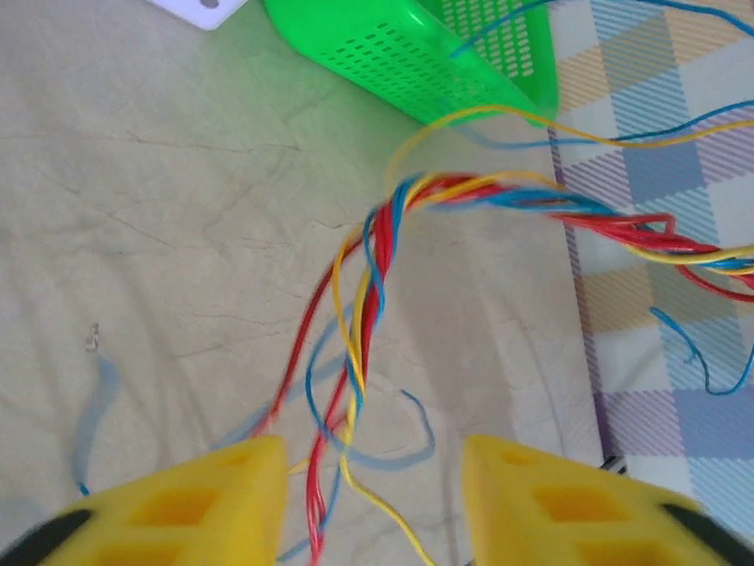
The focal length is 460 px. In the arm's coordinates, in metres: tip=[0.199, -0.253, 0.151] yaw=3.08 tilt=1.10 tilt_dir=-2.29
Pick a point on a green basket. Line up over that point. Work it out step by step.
Green basket: pixel (391, 46)
Spot straight below the gripper: (103, 453)
Error right in the image ≈ 0.093 m
Error up in the image ≈ 0.221 m
Image right, in the arm's axes = (cos(yaw), sin(yaw)) = (cos(3.08), sin(3.08)) = (-0.998, 0.062)
Image up, in the arm's axes = (-sin(yaw), cos(yaw)) = (-0.062, -0.998)
Move = error right × image right + error up × image up = 0.093 × (-0.998, 0.062) + 0.221 × (-0.062, -0.998) = (-0.107, -0.215) m
New position = tip + move = (0.199, -0.253) + (-0.107, -0.215) = (0.092, -0.468) m
Distance to move = √((-0.107)² + (-0.215)²) = 0.240 m
Lined up before the move (within 0.02 m)? 0.240 ≥ 0.02, so no
